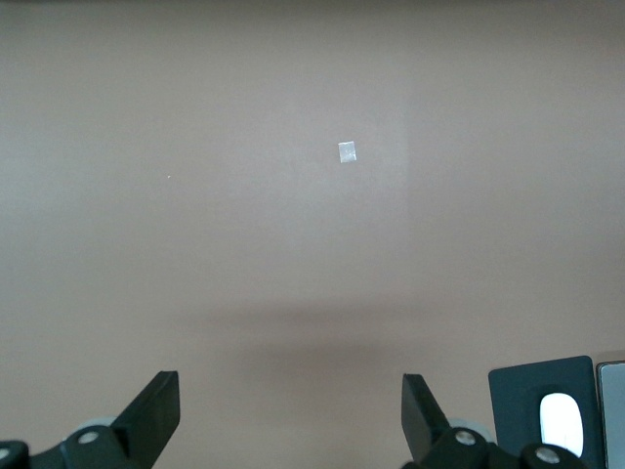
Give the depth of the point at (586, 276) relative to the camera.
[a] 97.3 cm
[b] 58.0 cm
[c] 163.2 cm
[b]
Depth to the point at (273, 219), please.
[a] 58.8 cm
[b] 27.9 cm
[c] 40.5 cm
[a]
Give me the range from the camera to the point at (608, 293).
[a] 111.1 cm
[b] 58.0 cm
[b]
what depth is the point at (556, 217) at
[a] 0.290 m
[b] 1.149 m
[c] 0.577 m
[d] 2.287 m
[c]
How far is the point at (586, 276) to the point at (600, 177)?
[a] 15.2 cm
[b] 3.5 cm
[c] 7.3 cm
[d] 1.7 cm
[a]
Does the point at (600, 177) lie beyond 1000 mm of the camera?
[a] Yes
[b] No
[b]
